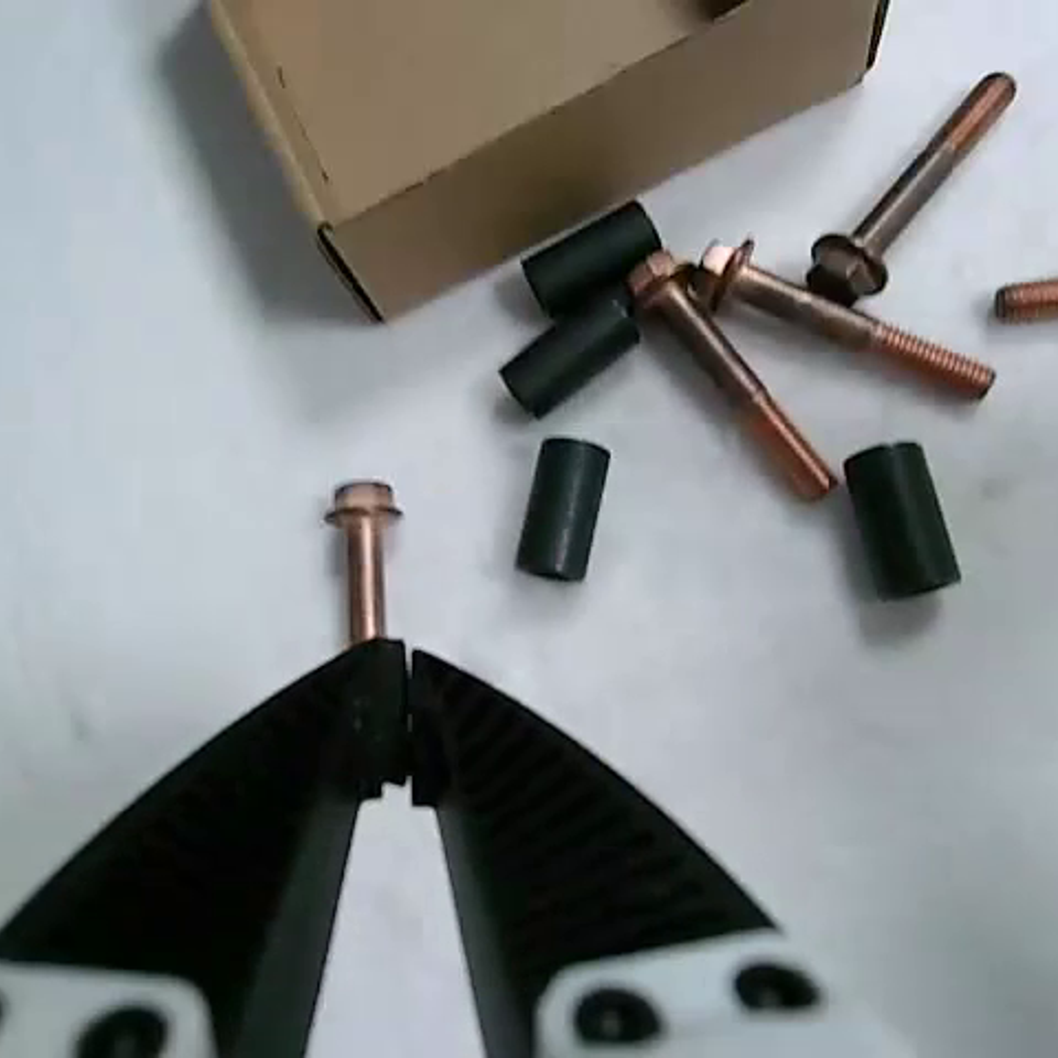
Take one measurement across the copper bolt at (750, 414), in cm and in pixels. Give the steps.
True span ≈ 7.2 cm
Edges: (646, 261), (809, 500)
Apparent span = √((809 - 646)² + (500 - 261)²) = 289 px
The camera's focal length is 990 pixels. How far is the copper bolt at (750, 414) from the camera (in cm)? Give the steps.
Distance from the camera = focal length × true span / apparent span = 990 × 7.2 / 289 = 24.7 cm
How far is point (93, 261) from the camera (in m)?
0.31
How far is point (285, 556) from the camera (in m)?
0.27
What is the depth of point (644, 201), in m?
0.28
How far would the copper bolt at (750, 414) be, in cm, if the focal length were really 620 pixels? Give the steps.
Distance from the camera = focal length × true span / apparent span = 620 × 7.2 / 289 = 15.4 cm
